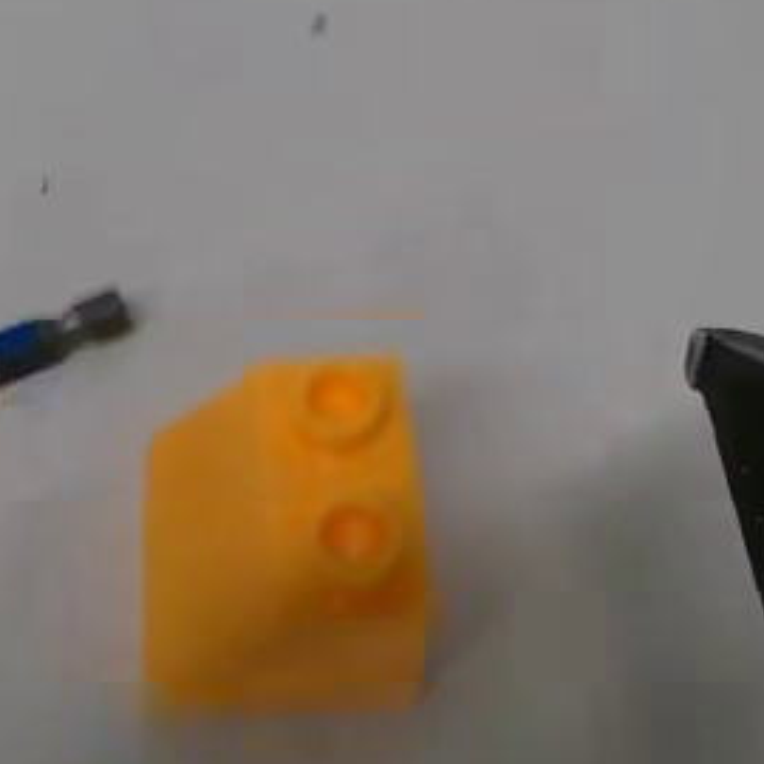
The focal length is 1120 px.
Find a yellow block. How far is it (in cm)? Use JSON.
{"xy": [284, 516], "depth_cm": 12.6}
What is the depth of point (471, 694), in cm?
13.9
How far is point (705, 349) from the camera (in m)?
0.100
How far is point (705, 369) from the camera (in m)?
0.100
